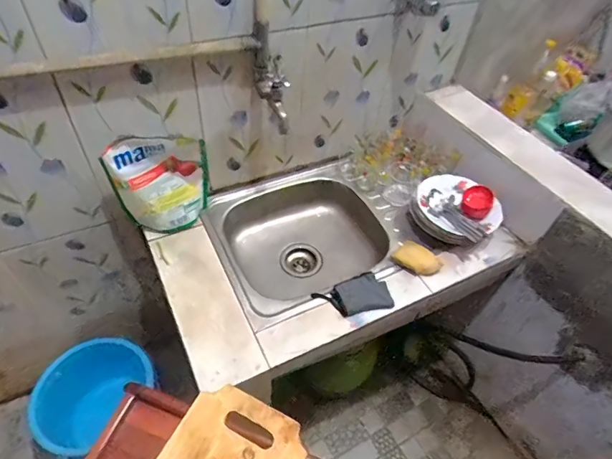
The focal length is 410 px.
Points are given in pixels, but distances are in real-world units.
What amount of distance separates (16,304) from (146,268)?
1.084 feet

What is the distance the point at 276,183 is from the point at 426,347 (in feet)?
2.594

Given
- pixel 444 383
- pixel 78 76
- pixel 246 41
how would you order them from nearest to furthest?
1. pixel 78 76
2. pixel 246 41
3. pixel 444 383

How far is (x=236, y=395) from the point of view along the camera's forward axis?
628mm

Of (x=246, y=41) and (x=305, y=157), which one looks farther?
(x=305, y=157)

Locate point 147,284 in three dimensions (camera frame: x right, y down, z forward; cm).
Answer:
(-45.5, 15.7, 118.1)

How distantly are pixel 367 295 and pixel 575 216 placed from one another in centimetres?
50.7

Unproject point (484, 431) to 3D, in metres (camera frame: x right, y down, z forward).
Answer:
(0.603, 0.680, 1.390)

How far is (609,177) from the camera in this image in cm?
128.2

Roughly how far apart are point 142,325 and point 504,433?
1.233 meters

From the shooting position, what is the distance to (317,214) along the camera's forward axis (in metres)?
1.152

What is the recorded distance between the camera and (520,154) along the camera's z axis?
3.336 feet

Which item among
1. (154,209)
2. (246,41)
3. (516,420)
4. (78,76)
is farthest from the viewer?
(516,420)

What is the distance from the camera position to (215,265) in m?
0.915

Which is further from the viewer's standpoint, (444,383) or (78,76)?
(444,383)

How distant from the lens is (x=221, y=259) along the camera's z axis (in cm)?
93.6

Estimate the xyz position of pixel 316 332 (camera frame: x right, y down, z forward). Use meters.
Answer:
(0.022, 0.215, 0.862)

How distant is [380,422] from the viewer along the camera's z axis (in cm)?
138.7

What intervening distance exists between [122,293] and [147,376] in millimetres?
251

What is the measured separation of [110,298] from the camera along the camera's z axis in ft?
3.884

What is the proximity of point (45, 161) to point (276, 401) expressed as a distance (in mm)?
982

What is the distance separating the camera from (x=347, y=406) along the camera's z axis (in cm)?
140.2

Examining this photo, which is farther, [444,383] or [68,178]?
[444,383]
